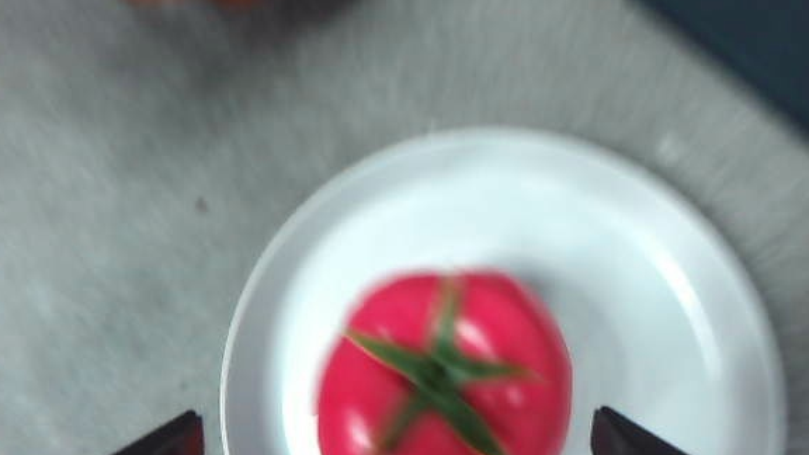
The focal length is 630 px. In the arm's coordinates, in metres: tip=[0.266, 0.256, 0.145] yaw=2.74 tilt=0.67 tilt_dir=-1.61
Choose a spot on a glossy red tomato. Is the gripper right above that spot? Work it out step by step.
Glossy red tomato: at (443, 399)
Where the gripper would land: (449, 432)
Gap right in the image: about -0.001 m
Gap up in the image: about 0.008 m
Image right, in the arm's axes = (cos(yaw), sin(yaw)) = (cos(2.74), sin(2.74)) = (-0.920, 0.391)
Image up, in the arm's axes = (-sin(yaw), cos(yaw)) = (-0.391, -0.920)
Move = gap right * image right + gap up * image up = -0.001 * (-0.920, 0.391) + 0.008 * (-0.391, -0.920) = (-0.002, -0.008) m
Goal = tip + move = (0.266, 0.256) + (-0.002, -0.008) = (0.264, 0.248) m
Distance to move = sqrt((-0.002)^2 + (-0.008)^2) = 0.008 m
Lined up (within 0.02 m)? 0.008 < 0.02, so yes
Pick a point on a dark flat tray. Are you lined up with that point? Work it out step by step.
Dark flat tray: at (752, 13)
Where the gripper would land: (449, 432)
Gap right in the image: about 0.101 m
Gap up in the image: about 0.147 m
Image right, in the arm's axes = (cos(yaw), sin(yaw)) = (cos(2.74), sin(2.74)) = (-0.920, 0.391)
Image up, in the arm's axes = (-sin(yaw), cos(yaw)) = (-0.391, -0.920)
Move = gap right * image right + gap up * image up = 0.101 * (-0.920, 0.391) + 0.147 * (-0.391, -0.920) = (-0.150, -0.096) m
Goal = tip + move = (0.266, 0.256) + (-0.150, -0.096) = (0.116, 0.160) m
Distance to move = sqrt((-0.150)^2 + (-0.096)^2) = 0.178 m
Lined up (within 0.02 m)? 0.178 >= 0.02, so no
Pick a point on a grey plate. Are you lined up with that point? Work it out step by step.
Grey plate: at (681, 294)
Where the gripper would land: (449, 432)
Gap right in the image: about 0.070 m
Gap up in the image: about 0.047 m
Image right, in the arm's axes = (cos(yaw), sin(yaw)) = (cos(2.74), sin(2.74)) = (-0.920, 0.391)
Image up, in the arm's axes = (-sin(yaw), cos(yaw)) = (-0.391, -0.920)
Move = gap right * image right + gap up * image up = 0.070 * (-0.920, 0.391) + 0.047 * (-0.391, -0.920) = (-0.083, -0.016) m
Goal = tip + move = (0.266, 0.256) + (-0.083, -0.016) = (0.183, 0.240) m
Distance to move = sqrt((-0.083)^2 + (-0.016)^2) = 0.085 m
Lined up (within 0.02 m)? 0.085 >= 0.02, so no
